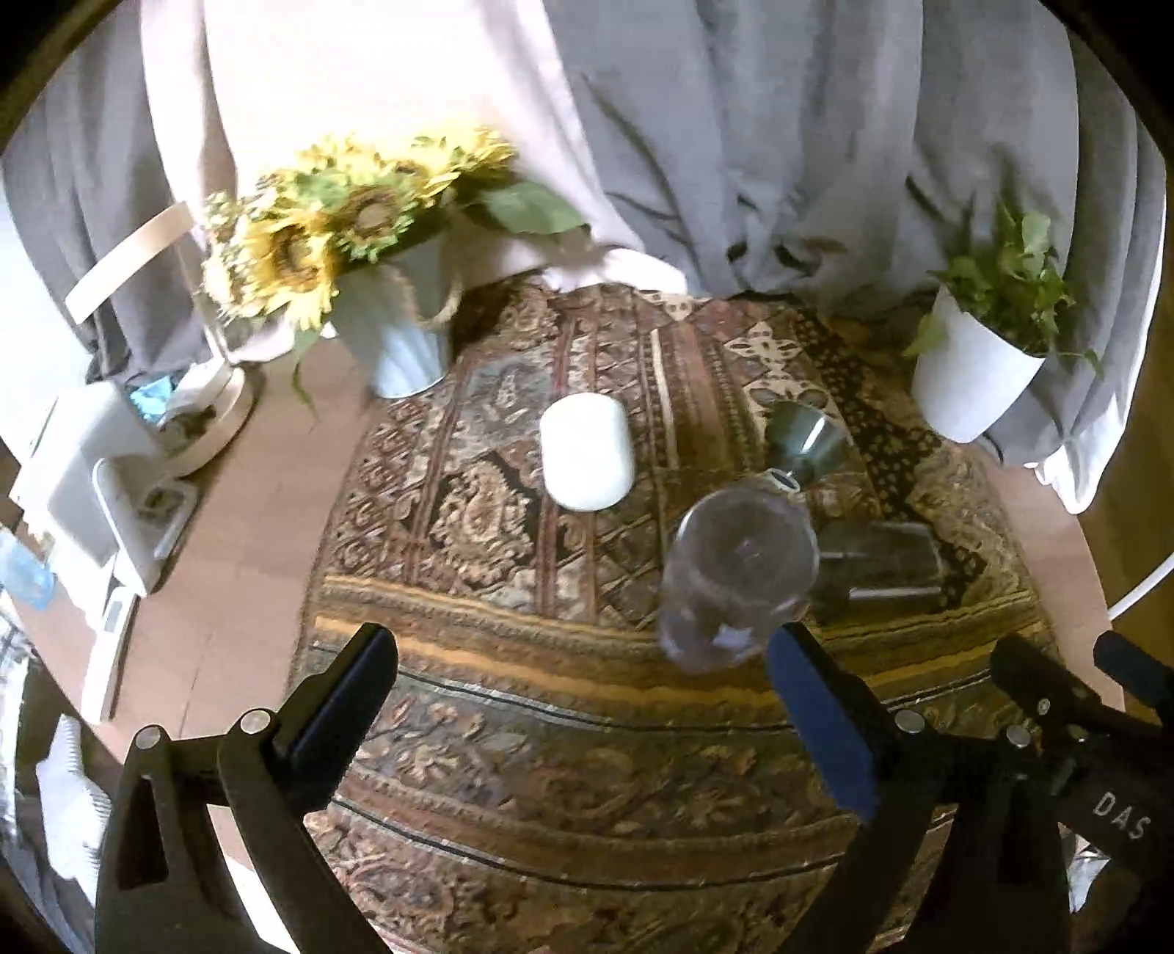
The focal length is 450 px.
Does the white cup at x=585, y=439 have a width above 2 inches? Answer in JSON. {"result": true}
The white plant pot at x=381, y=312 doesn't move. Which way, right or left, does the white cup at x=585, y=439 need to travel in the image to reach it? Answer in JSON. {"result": "left"}
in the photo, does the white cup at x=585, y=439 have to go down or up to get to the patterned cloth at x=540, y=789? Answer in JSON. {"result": "down"}
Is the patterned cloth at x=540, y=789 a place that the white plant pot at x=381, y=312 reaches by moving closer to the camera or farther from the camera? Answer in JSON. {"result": "closer"}
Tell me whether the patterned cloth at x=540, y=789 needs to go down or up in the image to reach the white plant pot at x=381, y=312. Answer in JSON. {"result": "up"}
